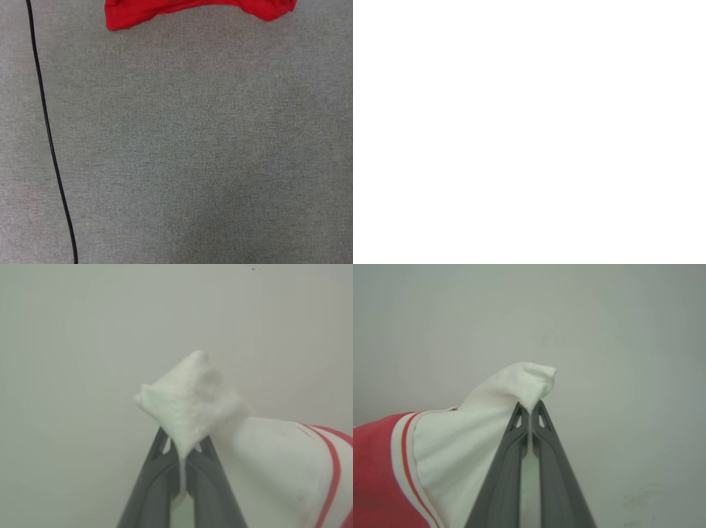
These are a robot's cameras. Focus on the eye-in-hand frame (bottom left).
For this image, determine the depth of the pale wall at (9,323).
I'd estimate 34.3 centimeters.
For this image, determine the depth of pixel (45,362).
I'd estimate 36.1 centimeters.
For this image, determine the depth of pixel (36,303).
I'd estimate 35.3 centimeters.
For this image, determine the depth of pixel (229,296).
I'd estimate 41.8 centimeters.
